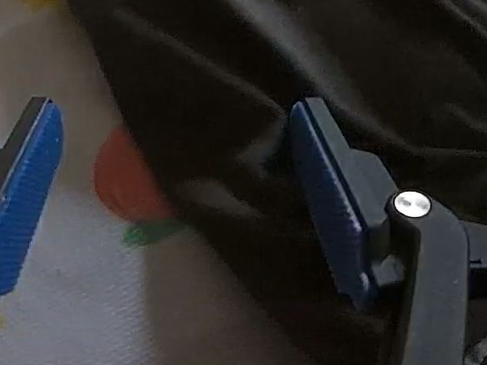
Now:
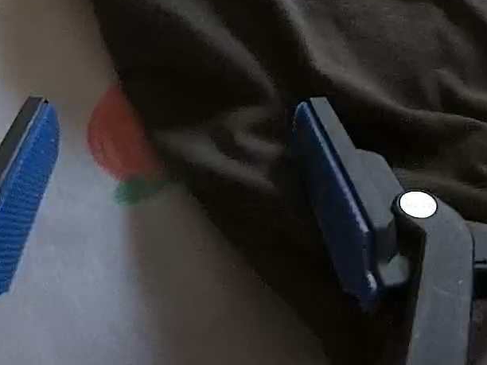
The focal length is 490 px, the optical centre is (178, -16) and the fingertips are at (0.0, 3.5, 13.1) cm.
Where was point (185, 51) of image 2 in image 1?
[188, 89]
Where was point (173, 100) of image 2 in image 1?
[179, 141]
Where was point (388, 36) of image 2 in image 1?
[393, 69]
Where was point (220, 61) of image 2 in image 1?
[222, 95]
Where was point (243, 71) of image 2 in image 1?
[246, 103]
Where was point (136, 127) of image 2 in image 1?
[142, 169]
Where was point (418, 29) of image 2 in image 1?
[424, 60]
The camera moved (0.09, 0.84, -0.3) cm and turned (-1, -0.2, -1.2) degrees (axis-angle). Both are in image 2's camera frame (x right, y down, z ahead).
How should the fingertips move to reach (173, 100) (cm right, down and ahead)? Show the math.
Match in image 1: (179, 141)
Lens distortion: too large to triangulate
Depth ≈ 13.4 cm
Right of the camera = (x - centre x) · depth / focal length = (173 - 178) · 13.4 / 490 = -0.1 cm
Down from the camera = (y - centre y) · depth / focal length = (100 - (-16)) · 13.4 / 490 = 3.2 cm
Offset = (right, down, depth) - fingertips = (-0.1, 3.2, 13.4) - (0.0, 3.5, 13.1) = (-0.1, -0.3, 0.3) cm
Would the fingertips close on that exact spot? yes
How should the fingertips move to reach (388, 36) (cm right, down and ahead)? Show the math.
Match in image 1: (393, 69)
Lens distortion: too large to triangulate
Depth ≈ 14.5 cm
Right of the camera ≈ 6.7 cm
Down from the camera ≈ 1.6 cm
Offset = (right, down, depth) - fingertips = (6.7, 1.6, 14.5) - (0.0, 3.5, 13.1) = (6.7, -1.9, 1.4) cm
Would the fingertips close on that exact spot? no
